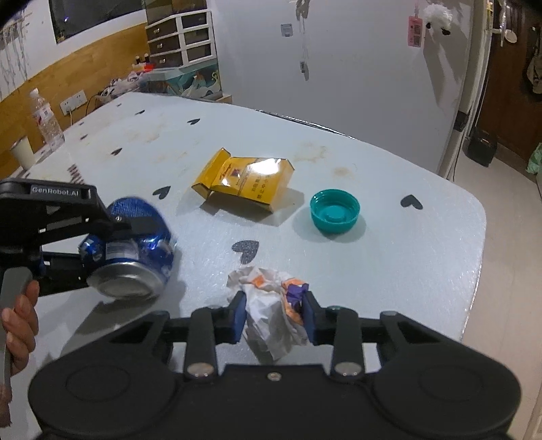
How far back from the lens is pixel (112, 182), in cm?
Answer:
35.1 centimeters
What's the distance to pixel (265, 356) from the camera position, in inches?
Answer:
6.6 inches
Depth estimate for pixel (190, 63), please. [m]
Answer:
0.992 meters
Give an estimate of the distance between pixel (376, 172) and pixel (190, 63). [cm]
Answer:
117.9 centimeters
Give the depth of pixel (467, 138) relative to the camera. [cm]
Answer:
166.2 centimeters
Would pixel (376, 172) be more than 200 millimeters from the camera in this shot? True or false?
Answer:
true
